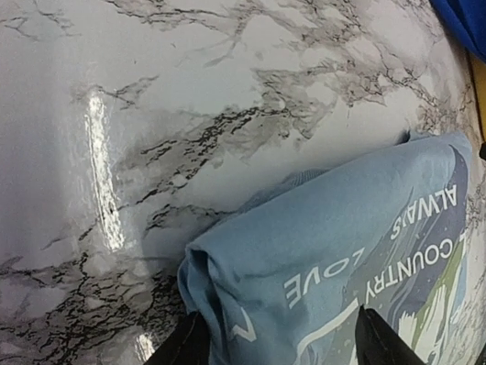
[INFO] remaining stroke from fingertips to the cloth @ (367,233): 4.5 cm.
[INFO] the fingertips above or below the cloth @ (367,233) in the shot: Below.
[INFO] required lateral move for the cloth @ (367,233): Right.
